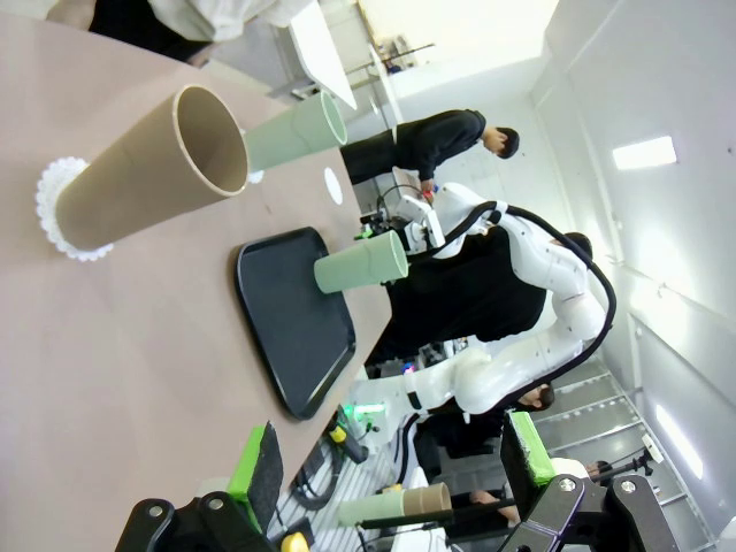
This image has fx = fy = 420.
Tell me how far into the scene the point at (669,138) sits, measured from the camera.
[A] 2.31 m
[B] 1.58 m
[A] 2.31 m
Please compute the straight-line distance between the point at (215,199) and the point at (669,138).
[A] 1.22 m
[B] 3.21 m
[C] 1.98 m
[B] 3.21 m
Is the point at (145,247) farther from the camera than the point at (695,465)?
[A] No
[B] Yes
[A] No
